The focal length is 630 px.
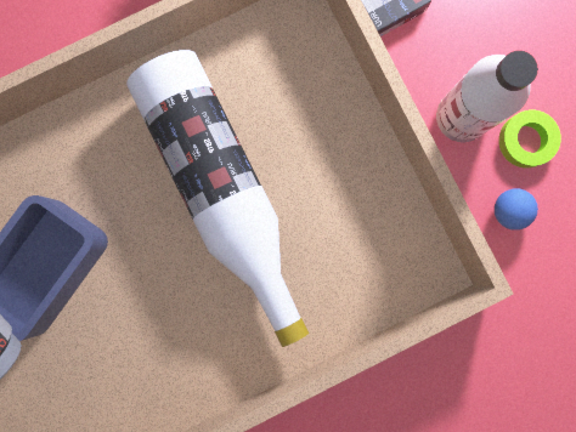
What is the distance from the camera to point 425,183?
2.110 ft

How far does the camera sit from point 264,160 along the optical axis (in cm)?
66.6

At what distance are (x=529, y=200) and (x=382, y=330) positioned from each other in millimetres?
199

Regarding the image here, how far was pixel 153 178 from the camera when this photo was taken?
66.5 cm

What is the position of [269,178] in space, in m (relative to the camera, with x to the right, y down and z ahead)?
(-0.020, -0.039, 0.664)

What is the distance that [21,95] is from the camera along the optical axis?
0.625 meters

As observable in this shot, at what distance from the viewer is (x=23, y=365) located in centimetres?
65.3

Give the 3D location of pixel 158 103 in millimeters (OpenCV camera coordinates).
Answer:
(-123, -107, 596)

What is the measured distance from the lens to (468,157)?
66.7 centimetres

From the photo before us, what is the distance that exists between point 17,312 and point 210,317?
20.0cm

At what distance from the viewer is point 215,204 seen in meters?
0.587

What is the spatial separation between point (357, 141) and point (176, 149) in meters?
0.194

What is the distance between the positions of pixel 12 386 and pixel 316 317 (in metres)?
0.322

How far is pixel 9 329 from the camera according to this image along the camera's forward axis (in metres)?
0.567

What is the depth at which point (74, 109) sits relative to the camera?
0.671 metres

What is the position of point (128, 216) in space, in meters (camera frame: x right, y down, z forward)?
(-0.168, 0.001, 0.663)
